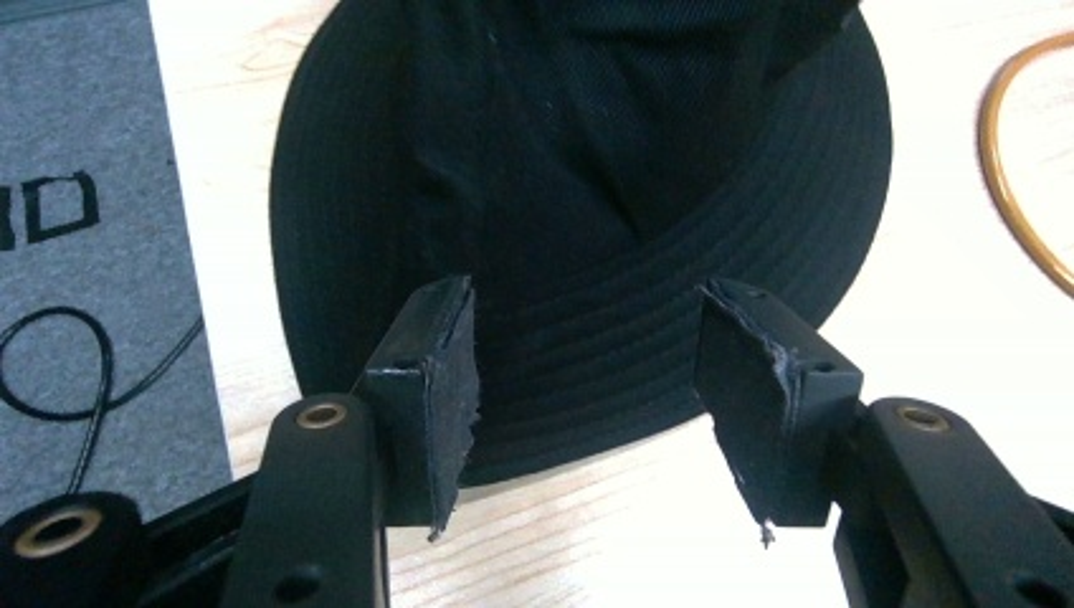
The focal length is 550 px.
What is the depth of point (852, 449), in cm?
7.1
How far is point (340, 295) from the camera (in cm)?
19.6
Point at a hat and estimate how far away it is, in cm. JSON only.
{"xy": [591, 153], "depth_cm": 14.7}
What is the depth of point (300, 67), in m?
0.232
